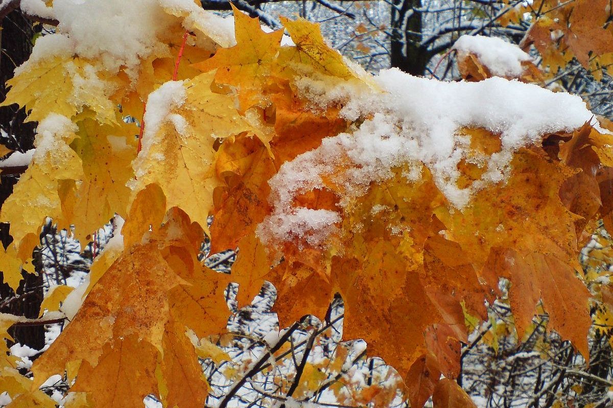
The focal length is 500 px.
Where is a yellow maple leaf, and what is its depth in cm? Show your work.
Location: (187, 147)
Endpoints: (169, 207), (209, 73)
Apparent size = √((209 − 169)² + (207 − 73)²) = 140 px
Physical size ≈ 11.0 cm
Distance = focal length × physical size / apparent size = 500 × 11.0 / 140 = 39.3 cm
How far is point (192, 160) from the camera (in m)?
0.389
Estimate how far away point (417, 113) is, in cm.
39.9
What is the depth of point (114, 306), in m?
0.410
